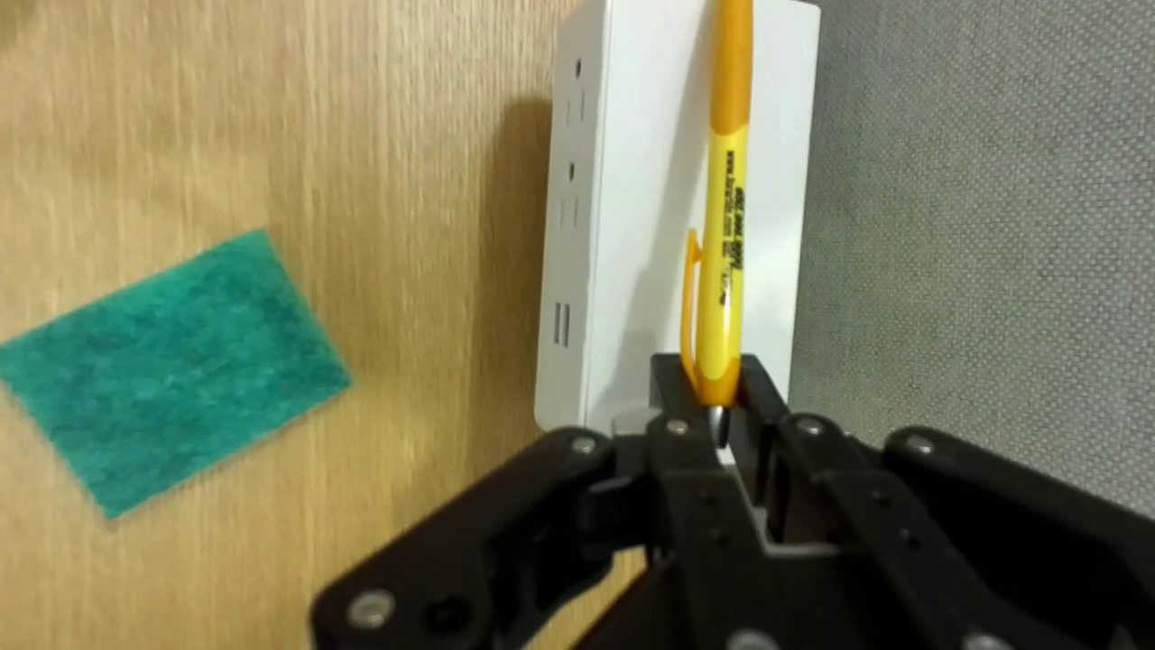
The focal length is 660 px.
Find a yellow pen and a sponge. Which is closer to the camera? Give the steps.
Yellow pen: pixel (711, 368), depth ≈ 14.9 cm
Sponge: pixel (174, 371), depth ≈ 20.4 cm
Depths: 14.9 < 20.4
Closer to the camera: yellow pen
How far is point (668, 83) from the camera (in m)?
0.172
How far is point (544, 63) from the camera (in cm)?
25.4
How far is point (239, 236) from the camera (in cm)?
20.7
